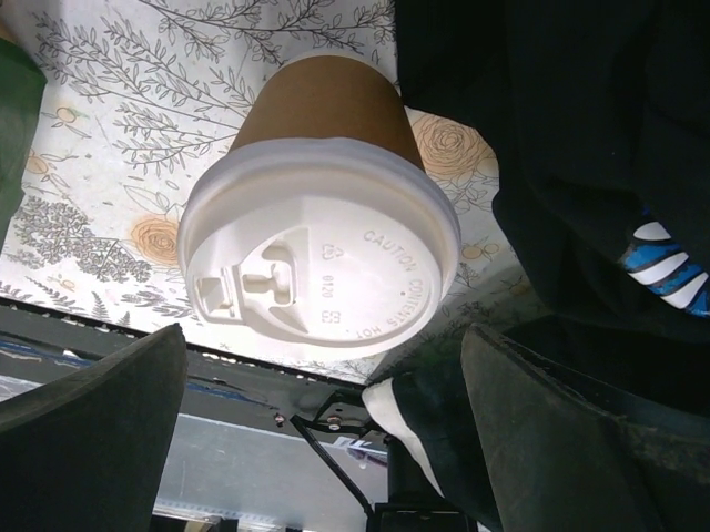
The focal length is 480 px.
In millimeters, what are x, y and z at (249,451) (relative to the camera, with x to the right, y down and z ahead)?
(-119, 209, 528)

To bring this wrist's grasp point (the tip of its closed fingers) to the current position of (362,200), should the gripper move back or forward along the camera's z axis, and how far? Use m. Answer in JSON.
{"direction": "back", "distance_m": 0.027}

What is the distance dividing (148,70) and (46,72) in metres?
0.05

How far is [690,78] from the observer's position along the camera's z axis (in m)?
0.12

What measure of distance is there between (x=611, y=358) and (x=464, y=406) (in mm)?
98

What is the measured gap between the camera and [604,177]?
14.6 cm

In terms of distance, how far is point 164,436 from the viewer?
0.410 ft

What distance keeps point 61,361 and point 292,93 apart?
1.142 ft

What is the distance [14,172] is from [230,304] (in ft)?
0.39

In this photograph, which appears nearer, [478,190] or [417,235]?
[417,235]

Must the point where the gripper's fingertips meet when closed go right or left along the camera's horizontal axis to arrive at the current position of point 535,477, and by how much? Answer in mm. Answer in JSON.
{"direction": "right", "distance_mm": 47}

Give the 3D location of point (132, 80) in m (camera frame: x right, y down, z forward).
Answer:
(-0.097, -0.081, 0.204)

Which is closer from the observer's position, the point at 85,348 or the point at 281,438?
the point at 85,348

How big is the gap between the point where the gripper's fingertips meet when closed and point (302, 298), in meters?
0.01

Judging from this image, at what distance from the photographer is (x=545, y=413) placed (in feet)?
0.31

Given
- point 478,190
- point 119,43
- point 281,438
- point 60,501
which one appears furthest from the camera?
point 281,438

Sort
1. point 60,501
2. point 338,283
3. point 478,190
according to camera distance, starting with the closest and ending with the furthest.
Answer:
point 60,501
point 338,283
point 478,190

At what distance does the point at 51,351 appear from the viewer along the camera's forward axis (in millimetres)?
379

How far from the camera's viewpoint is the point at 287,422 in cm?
46.0

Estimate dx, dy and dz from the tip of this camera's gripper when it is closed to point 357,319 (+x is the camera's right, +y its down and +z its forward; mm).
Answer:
(11, -2, 11)

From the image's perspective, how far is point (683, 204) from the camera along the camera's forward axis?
0.453 ft

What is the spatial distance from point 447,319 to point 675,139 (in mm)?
217

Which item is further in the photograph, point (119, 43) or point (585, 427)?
point (119, 43)

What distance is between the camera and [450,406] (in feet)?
0.98

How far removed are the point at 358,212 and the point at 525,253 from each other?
0.321 ft

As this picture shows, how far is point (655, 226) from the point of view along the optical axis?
16.2cm

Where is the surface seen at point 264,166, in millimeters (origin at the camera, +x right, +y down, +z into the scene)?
(-23, -26, 123)
